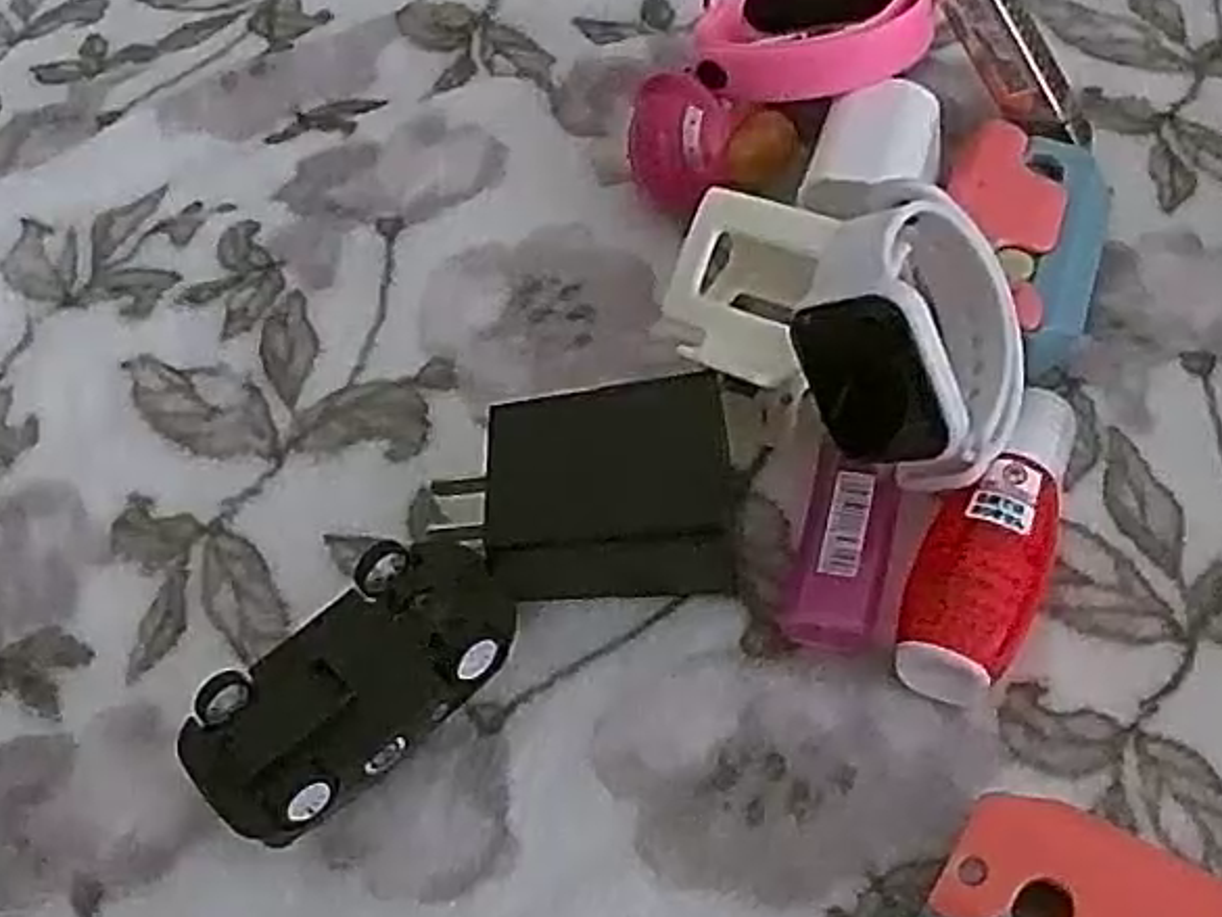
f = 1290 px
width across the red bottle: 27 millimetres
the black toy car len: 73 millimetres
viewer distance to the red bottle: 253 millimetres
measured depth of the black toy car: 243 millimetres
